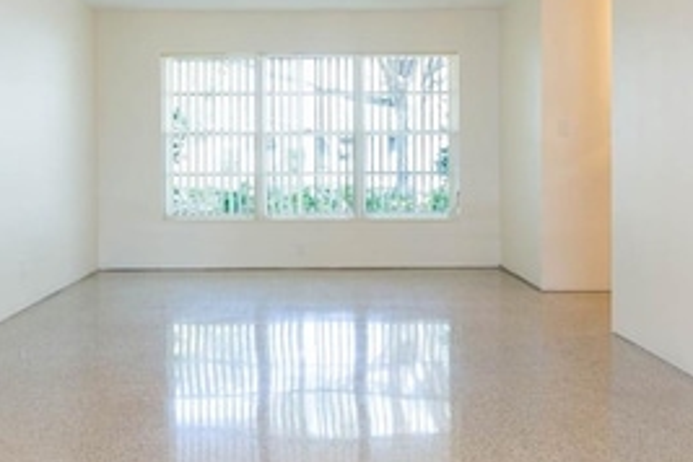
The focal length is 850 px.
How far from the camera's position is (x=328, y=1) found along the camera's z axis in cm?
754

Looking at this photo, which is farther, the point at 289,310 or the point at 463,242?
the point at 463,242

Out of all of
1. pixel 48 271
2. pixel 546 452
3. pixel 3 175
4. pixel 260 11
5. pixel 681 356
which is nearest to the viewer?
pixel 546 452

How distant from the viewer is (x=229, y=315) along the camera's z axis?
239 inches

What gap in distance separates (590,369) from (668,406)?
0.66 metres

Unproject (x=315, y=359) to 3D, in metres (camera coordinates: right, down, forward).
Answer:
(-0.17, 0.69, 4.75)

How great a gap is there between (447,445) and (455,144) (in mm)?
5238

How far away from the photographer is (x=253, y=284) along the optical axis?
745cm

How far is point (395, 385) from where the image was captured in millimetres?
4241

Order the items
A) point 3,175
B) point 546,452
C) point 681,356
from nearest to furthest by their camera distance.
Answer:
point 546,452 → point 681,356 → point 3,175

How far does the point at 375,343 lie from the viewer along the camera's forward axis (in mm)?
5146

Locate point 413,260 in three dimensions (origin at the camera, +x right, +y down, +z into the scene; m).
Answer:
(0.65, 0.27, 8.35)

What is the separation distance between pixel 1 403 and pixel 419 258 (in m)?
4.99

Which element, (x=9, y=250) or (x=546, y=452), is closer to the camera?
(x=546, y=452)

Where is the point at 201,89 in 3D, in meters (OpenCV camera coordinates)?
(-1.43, -1.40, 8.25)

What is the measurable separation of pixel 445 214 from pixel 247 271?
2.00 meters

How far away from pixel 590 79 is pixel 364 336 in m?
2.96

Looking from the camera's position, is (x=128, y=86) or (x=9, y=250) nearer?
(x=9, y=250)

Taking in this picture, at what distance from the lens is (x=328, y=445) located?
338cm

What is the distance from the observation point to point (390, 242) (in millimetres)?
8355

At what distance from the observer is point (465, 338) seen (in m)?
5.28

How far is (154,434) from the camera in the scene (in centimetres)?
353

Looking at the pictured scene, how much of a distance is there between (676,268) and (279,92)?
15.6 ft
